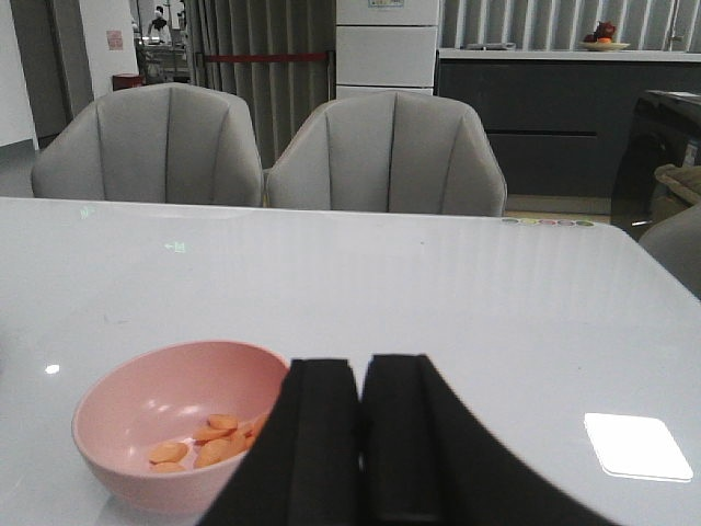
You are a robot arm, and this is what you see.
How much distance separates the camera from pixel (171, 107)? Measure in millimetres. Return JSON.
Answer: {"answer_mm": 1221}
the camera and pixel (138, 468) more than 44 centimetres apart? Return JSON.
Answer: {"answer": false}
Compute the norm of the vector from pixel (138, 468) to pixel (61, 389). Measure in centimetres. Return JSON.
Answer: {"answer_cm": 13.6}
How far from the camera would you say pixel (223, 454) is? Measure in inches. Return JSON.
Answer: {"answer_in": 13.9}
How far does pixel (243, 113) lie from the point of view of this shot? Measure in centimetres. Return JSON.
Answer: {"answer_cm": 118.4}
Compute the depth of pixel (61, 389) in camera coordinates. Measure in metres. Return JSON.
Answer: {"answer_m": 0.440}
